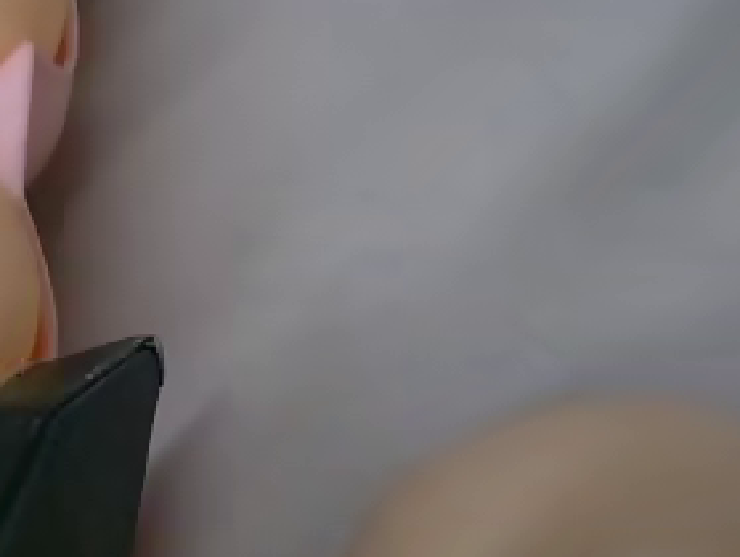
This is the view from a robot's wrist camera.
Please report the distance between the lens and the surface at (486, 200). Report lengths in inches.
5.3 inches
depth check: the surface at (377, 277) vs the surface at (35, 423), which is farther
the surface at (377, 277)
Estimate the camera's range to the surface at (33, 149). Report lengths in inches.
4.7 inches
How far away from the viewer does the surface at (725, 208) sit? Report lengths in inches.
5.0 inches
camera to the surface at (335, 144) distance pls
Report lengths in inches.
5.7 inches
